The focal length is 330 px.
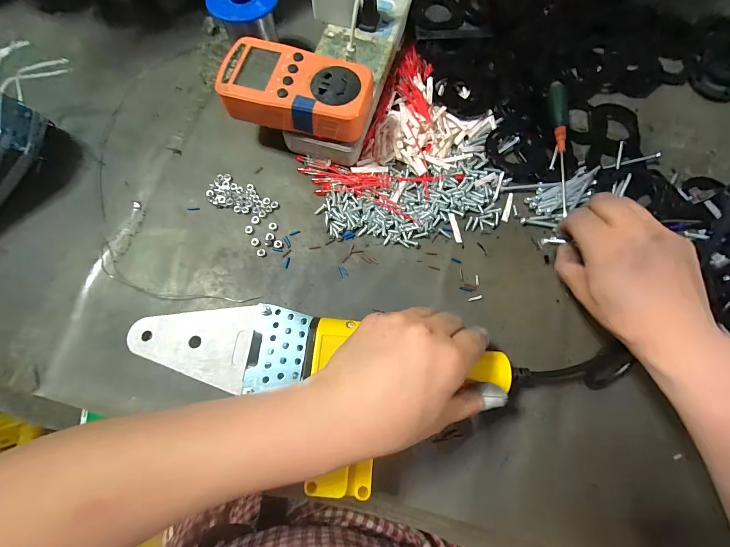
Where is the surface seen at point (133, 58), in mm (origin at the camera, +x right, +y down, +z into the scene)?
(-279, -260, 394)

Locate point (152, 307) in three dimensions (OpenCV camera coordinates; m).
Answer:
(-0.185, 0.030, 0.285)

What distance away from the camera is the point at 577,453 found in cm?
26.4

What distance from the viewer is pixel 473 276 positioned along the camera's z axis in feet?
0.984

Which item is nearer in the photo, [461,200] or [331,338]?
[331,338]

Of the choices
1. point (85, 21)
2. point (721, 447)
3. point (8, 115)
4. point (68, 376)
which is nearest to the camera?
point (721, 447)

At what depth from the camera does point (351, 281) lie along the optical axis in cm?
29.7

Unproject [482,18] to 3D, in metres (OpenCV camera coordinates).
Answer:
(0.141, -0.305, 0.389)

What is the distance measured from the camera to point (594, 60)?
1.267 ft

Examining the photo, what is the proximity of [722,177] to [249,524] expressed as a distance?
596 mm

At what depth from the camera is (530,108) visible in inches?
14.09

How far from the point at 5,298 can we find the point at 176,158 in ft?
0.652

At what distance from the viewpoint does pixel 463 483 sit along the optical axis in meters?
0.251

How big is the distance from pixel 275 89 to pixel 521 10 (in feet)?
1.068

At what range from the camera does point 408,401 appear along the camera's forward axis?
0.176 metres

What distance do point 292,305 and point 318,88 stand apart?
191 mm

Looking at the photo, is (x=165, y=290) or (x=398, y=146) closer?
(x=165, y=290)

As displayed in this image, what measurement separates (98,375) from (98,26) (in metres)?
0.447

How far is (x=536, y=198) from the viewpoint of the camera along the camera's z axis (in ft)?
1.069

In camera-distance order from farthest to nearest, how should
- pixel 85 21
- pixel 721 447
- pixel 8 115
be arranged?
1. pixel 85 21
2. pixel 8 115
3. pixel 721 447

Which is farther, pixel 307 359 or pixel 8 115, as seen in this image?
pixel 8 115

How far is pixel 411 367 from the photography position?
0.180 m

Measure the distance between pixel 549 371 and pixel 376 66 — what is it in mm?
341
